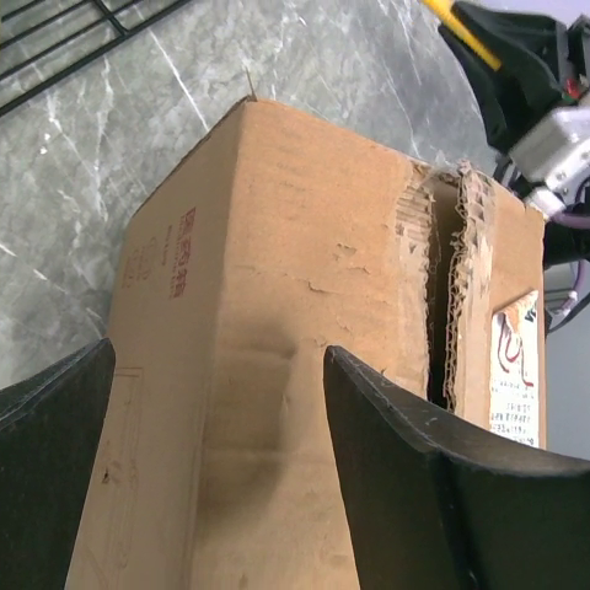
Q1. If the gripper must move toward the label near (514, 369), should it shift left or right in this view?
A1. right

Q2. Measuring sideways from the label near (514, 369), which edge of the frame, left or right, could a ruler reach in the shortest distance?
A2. right

